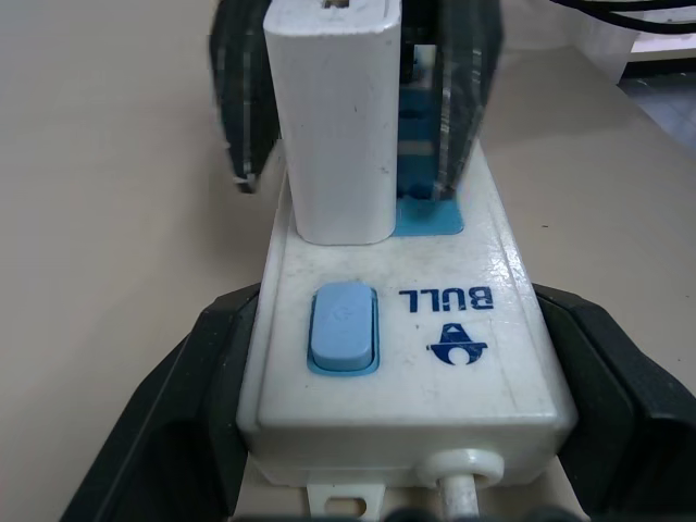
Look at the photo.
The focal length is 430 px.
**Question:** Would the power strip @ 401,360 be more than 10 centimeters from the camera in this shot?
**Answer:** No

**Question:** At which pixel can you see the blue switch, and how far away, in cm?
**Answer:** 340,326, 8 centimeters

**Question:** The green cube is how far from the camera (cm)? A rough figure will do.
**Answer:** No green cube in view

